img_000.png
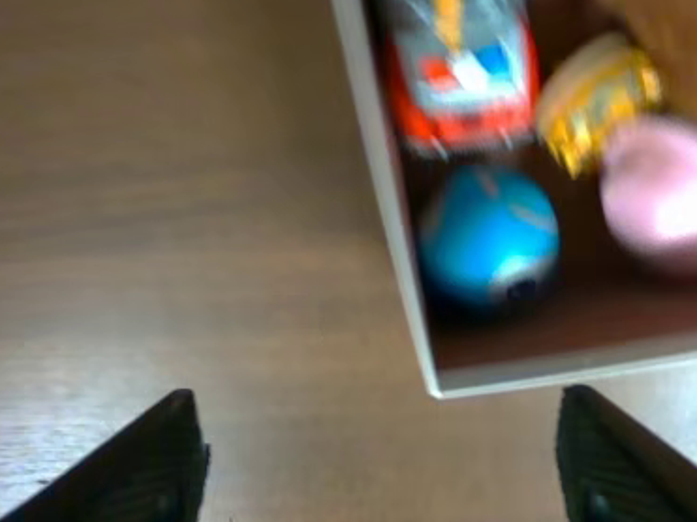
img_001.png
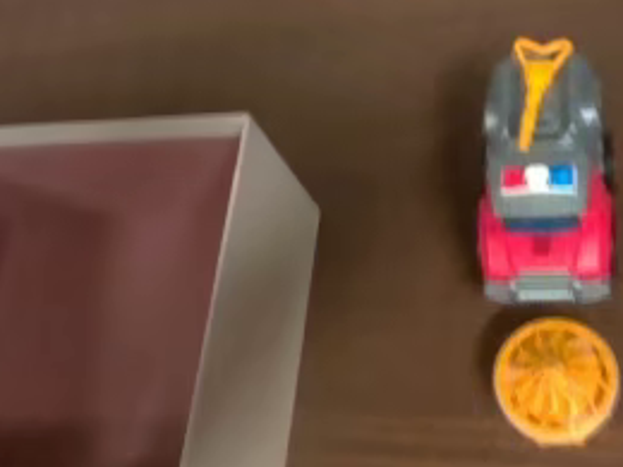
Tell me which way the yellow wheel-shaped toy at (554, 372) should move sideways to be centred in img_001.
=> Left
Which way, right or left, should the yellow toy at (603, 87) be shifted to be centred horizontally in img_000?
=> Left
